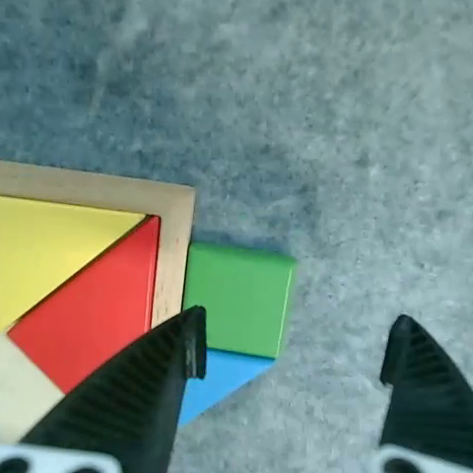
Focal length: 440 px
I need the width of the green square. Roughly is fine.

The real width of the green square is roughly 34 mm.

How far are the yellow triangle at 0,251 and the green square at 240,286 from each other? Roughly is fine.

The segment joining the yellow triangle at 0,251 and the green square at 240,286 has a length of 80 mm.

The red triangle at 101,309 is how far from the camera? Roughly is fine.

Seen from the camera, the red triangle at 101,309 lies at a depth of 151 mm.

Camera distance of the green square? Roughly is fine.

In this image, the depth of the green square is roughly 146 mm.

